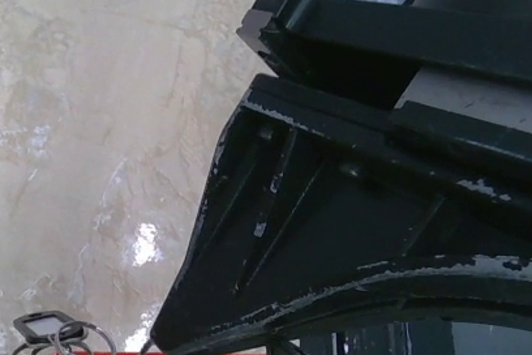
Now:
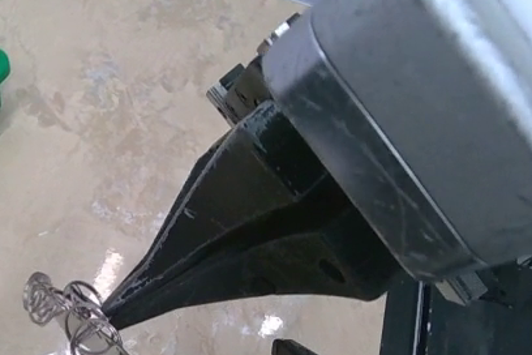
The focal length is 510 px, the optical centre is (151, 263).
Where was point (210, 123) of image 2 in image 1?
[79, 8]
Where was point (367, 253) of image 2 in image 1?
moved
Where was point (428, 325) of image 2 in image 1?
hidden
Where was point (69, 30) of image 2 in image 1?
out of view
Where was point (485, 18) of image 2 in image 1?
out of view
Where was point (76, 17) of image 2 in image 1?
out of view
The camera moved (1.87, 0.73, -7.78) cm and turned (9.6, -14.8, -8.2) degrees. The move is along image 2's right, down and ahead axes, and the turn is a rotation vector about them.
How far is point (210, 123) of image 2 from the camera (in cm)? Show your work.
Same point in image 1: (79, 8)
Lens distortion: small
With the camera's turn undone = (79, 8) rotated by (-9.6, 14.8, 8.2) degrees = (241, 109)
Disparity in x = 241 - 210 = 31 px
Pixels from centre = 241 - 151 = 90 px
Depth = (focal length * move right - pixels from centre * move ahead) / disparity = (510 * 1.87 - 90 * (-7.78)) / 31 = (953.7 - (-700.2)) / 31 = 1653.9 / 31 = 53.4 cm
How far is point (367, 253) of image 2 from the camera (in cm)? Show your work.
Same point in image 1: it moved, so can't triangulate
Estimated depth: about 11.6 cm
